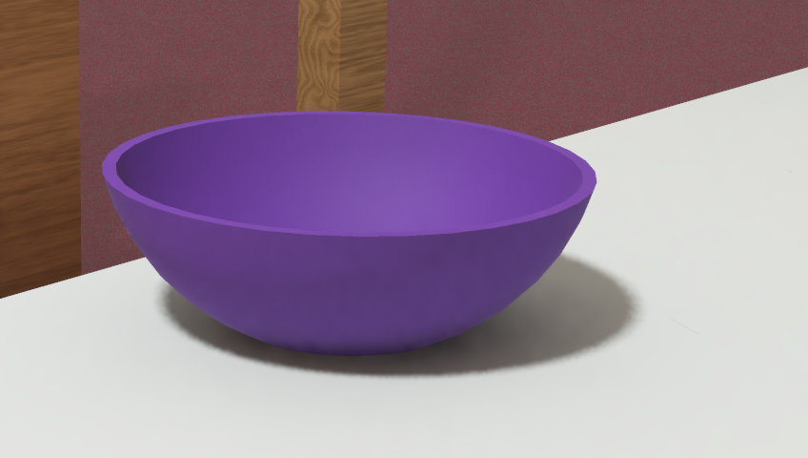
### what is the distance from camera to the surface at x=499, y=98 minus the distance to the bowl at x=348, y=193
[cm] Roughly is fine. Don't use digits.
Three hundred fifty-eight centimetres.

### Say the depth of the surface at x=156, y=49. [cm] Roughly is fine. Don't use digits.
Four hundred forty-six centimetres.

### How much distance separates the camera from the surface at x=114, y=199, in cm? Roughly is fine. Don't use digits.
Forty-nine centimetres.

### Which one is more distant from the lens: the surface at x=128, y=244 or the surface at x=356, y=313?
The surface at x=128, y=244.

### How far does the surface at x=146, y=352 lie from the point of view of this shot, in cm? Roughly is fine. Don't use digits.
Forty-nine centimetres.

